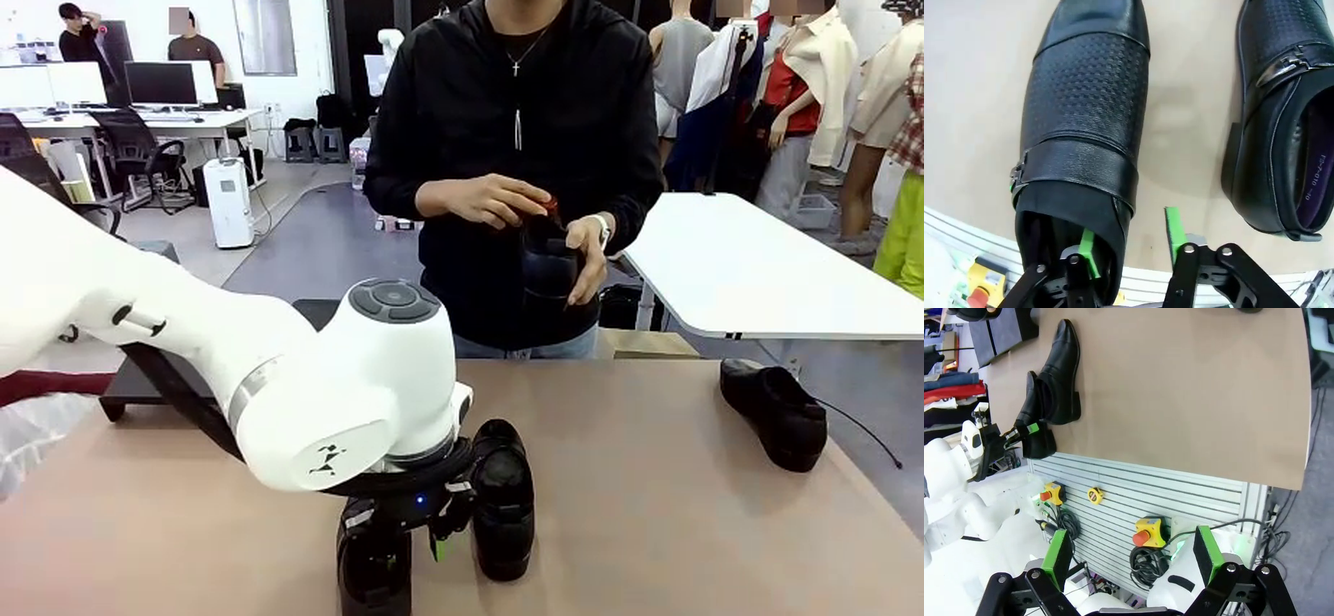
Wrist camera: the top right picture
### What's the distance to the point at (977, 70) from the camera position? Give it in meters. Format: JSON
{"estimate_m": 0.171}

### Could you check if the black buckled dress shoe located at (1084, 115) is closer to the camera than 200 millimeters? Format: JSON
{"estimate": true}

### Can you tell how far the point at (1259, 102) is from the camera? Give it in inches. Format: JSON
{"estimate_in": 5.7}

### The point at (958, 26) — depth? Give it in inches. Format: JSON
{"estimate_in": 6.2}

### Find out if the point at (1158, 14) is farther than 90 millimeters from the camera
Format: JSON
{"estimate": true}

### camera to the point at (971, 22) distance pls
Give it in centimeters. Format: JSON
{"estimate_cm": 15.8}

